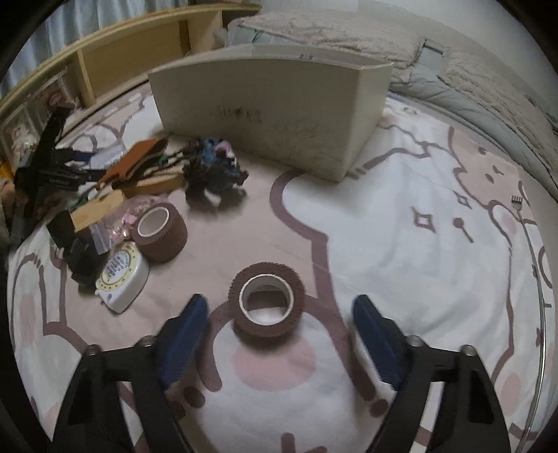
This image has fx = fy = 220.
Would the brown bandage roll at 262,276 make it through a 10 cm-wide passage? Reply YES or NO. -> YES.
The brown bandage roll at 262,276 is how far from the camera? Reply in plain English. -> The brown bandage roll at 262,276 lies at roughly 4.9 in from the camera.
